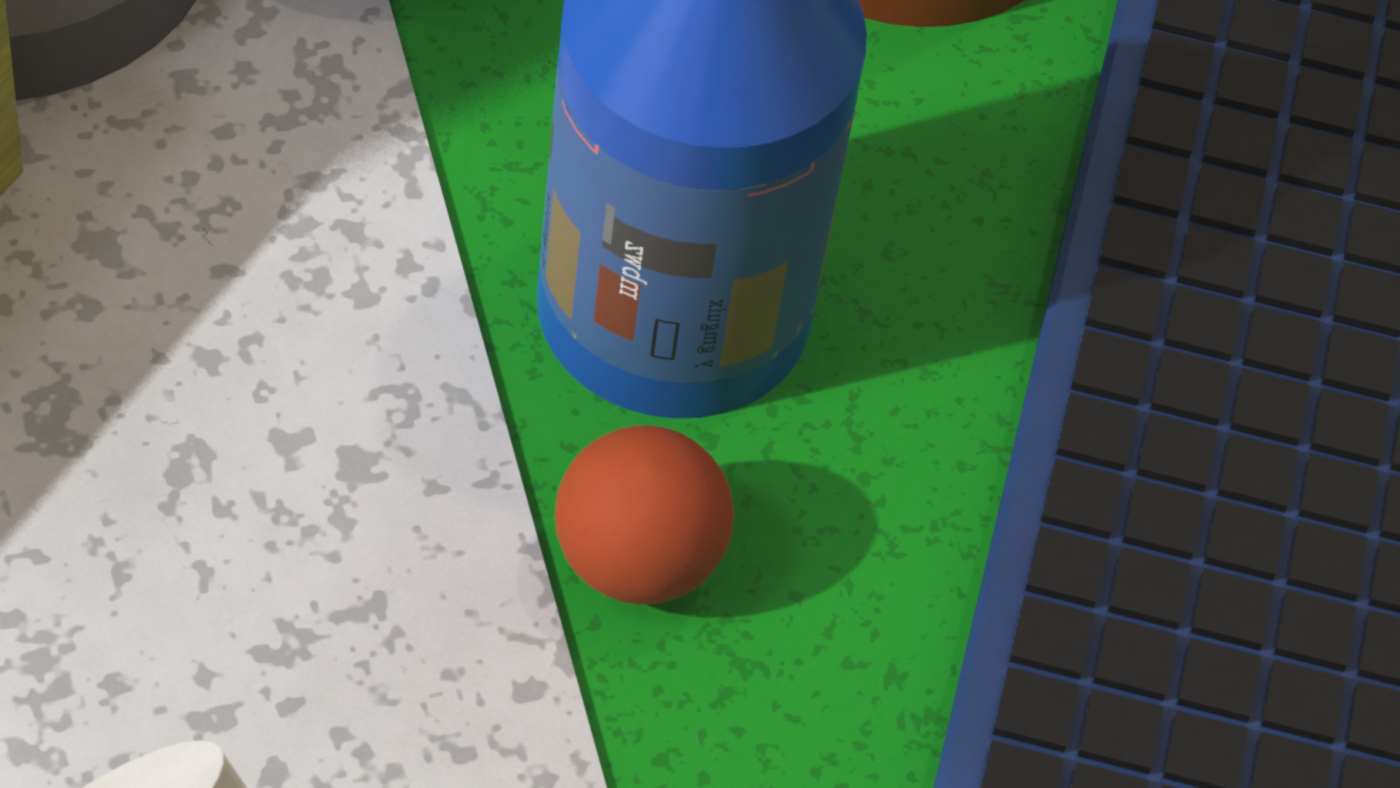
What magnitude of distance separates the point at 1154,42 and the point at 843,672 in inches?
7.57

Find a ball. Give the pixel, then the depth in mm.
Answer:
[644,514], 788 mm

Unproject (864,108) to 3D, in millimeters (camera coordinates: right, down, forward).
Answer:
(41, -71, 904)

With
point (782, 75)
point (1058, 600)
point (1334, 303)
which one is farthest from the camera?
point (1334, 303)

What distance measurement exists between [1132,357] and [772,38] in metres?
0.14

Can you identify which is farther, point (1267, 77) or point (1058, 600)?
point (1267, 77)

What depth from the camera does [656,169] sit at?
77.2 centimetres

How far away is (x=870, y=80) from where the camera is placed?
90.9 centimetres

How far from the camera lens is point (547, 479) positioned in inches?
32.85

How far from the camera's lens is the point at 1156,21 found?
90.6 cm

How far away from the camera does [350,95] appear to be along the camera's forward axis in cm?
88.9

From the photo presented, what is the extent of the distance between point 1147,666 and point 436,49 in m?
0.24

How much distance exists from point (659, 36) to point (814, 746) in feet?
0.53

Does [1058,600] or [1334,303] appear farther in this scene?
[1334,303]

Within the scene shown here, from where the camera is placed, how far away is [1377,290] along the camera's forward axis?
865 mm

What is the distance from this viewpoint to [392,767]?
2.582 feet

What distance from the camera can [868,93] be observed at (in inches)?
35.70

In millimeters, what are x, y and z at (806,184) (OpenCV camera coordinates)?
(23, -45, 786)
